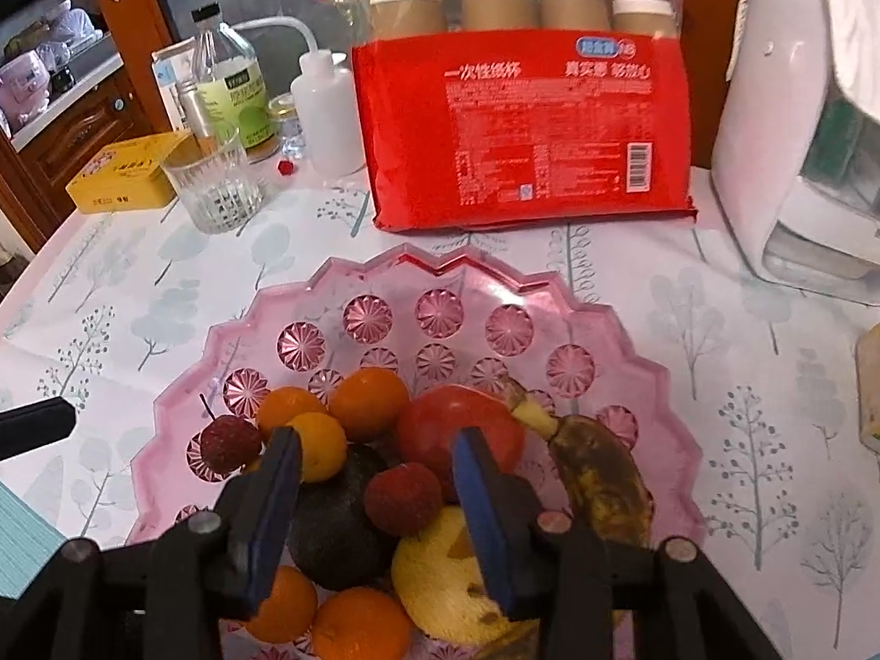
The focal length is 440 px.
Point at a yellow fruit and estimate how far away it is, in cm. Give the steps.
Location: (324, 443)
Endpoints: (312, 412), (329, 478)
Apparent size = sqrt((329 - 312)^2 + (478 - 412)^2) = 68 px
True size: about 3.2 cm
Distance = focal length * true size / apparent size = 440 * 3.2 / 68 = 20.7 cm
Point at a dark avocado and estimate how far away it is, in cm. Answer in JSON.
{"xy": [337, 547], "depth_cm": 18.3}
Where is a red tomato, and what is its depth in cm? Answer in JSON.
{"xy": [429, 423], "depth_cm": 20.4}
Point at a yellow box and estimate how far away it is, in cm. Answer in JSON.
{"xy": [123, 177], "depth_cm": 44.8}
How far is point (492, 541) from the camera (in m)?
0.077
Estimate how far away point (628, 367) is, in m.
0.201
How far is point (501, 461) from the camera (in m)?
0.191
